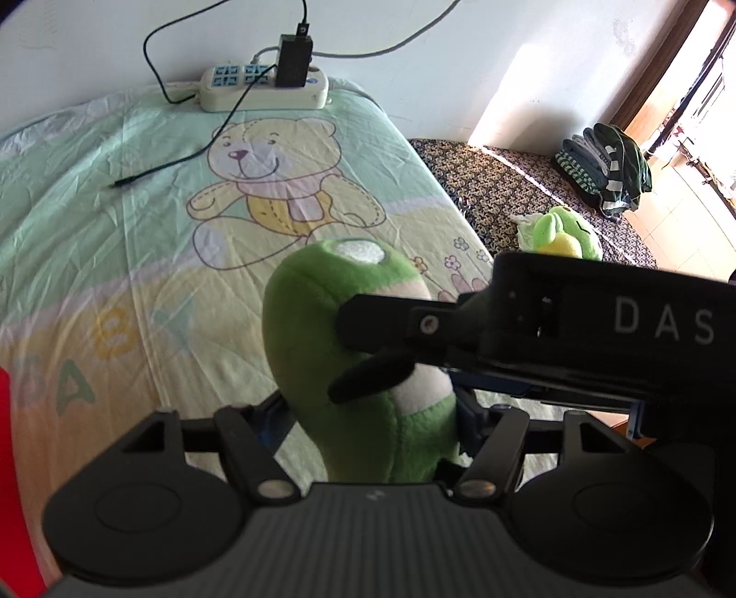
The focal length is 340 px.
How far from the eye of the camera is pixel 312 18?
1.161ft

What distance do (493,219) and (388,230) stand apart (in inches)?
14.09

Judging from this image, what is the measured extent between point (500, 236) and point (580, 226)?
16.3cm

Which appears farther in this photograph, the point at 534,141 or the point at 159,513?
the point at 534,141

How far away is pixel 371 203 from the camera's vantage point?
30.8 cm

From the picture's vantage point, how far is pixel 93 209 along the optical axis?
21.3cm

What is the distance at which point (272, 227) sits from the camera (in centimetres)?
25.9

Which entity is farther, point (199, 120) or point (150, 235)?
point (199, 120)

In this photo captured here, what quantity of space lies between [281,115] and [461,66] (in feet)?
1.311

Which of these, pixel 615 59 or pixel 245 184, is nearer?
pixel 245 184

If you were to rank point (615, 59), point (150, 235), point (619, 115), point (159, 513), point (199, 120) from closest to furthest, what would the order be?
point (159, 513) < point (150, 235) < point (199, 120) < point (615, 59) < point (619, 115)

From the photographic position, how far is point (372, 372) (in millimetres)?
97

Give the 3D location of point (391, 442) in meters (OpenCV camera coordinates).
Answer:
(0.004, 0.043, 0.103)

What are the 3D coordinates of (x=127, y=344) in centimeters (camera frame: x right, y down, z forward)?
(-16.1, 2.4, 17.4)

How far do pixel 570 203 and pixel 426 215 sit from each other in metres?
0.643

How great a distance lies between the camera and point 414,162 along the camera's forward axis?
1.212 ft

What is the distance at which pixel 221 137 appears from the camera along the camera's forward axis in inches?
12.03

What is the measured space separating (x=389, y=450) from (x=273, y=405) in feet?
0.158

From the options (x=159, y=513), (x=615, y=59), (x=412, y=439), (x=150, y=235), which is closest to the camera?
(x=159, y=513)

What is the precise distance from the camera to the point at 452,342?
0.080 meters

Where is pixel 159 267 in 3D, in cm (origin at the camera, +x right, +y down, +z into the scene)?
(-15.8, -2.8, 20.9)

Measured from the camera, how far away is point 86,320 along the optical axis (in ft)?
0.556

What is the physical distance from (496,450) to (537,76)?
2.750 feet
